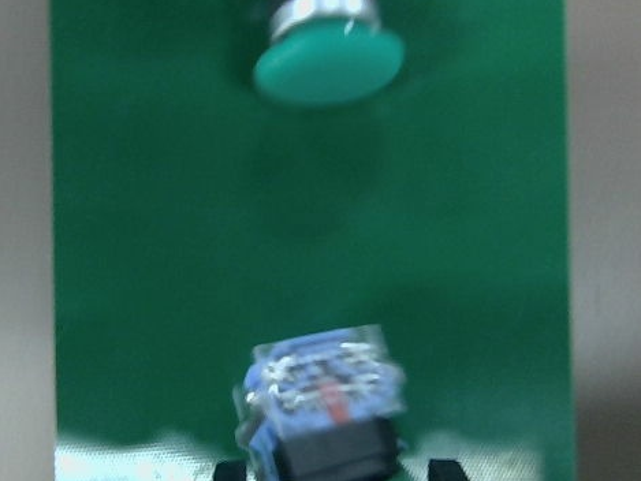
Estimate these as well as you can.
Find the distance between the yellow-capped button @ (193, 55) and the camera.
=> Not visible
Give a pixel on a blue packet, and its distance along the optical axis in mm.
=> (323, 398), 150 millimeters
